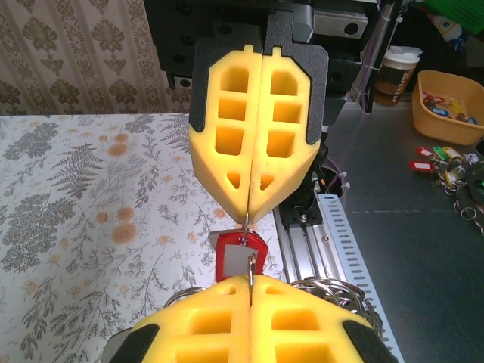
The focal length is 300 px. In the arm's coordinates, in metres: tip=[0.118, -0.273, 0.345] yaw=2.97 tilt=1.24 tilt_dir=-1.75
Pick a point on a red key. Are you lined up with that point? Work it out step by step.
Red key: pixel (236, 257)
Going straight down, the gripper lands: below the picture
Offset right in the picture ≈ -0.005 m
Offset up in the picture ≈ 0.017 m
Picture right, in the arm's axes = (cos(yaw), sin(yaw)) = (cos(2.97), sin(2.97)) = (-0.985, 0.171)
Picture up, in the arm's axes = (-sin(yaw), cos(yaw)) = (-0.171, -0.985)
Move = offset right × picture right + offset up × picture up = -0.005 × (-0.985, 0.171) + 0.017 × (-0.171, -0.985) = (0.002, -0.018) m
Goal = tip + move = (0.118, -0.273) + (0.002, -0.018) = (0.120, -0.291) m
Distance to move = √(0.002² + (-0.018)²) = 0.018 m
Lined up (within 0.02 m)? 0.018 < 0.02, so yes
